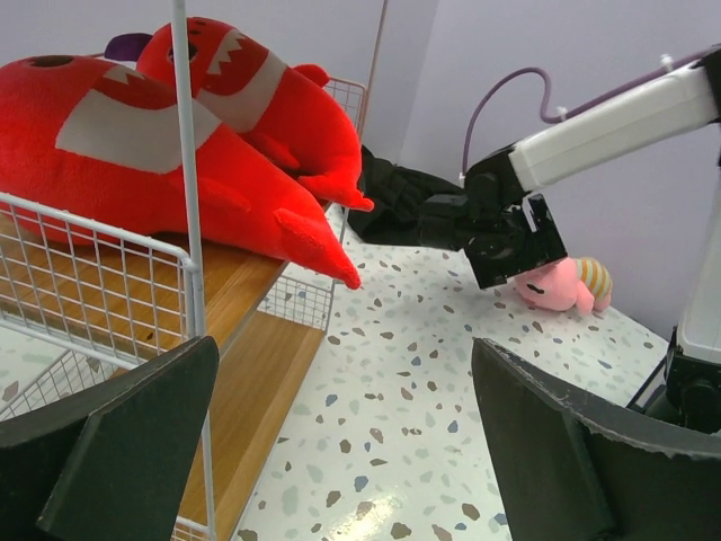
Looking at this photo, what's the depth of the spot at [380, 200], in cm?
About 87.0 centimetres
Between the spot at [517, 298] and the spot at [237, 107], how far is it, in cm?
About 57.8 centimetres
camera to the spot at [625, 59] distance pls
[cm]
About 72.2 centimetres
